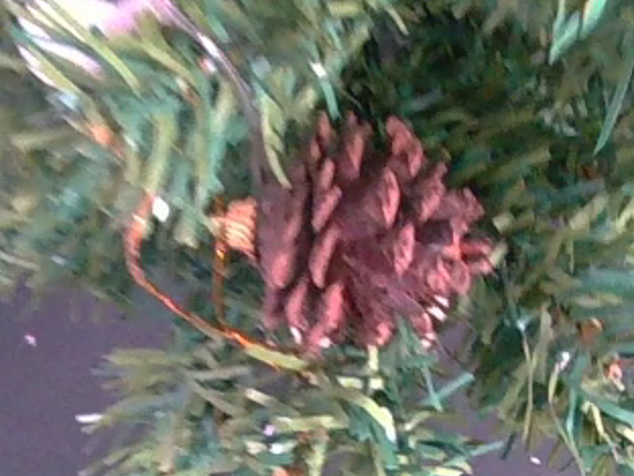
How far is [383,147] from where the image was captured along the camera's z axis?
0.472ft

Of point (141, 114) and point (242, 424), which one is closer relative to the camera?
point (141, 114)

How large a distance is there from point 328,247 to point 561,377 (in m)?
0.045

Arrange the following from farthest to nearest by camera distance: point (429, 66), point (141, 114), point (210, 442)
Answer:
point (429, 66), point (210, 442), point (141, 114)

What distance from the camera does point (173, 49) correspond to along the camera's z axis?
117 millimetres

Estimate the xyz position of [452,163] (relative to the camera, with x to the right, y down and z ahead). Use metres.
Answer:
(0.028, -0.015, 0.166)

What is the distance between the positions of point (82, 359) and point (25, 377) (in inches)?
1.10

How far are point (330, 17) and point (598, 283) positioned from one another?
0.067 m

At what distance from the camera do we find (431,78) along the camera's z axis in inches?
7.21

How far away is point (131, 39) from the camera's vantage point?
0.111 meters

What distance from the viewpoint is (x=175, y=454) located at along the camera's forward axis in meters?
0.162

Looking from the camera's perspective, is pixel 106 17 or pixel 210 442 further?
pixel 210 442

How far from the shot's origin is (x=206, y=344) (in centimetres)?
15.6

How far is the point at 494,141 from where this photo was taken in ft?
0.535

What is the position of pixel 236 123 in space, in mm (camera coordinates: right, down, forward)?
(-13, -19, 130)

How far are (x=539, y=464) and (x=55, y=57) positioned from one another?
314mm

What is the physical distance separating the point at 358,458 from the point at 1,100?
0.323 ft

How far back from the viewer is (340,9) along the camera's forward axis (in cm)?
14.9

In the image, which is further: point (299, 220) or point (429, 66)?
point (429, 66)

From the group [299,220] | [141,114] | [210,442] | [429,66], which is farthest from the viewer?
[429,66]

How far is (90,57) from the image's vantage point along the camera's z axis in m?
0.110

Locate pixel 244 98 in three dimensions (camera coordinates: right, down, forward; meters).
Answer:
(-0.012, -0.022, 0.129)

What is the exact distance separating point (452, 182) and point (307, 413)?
57 millimetres
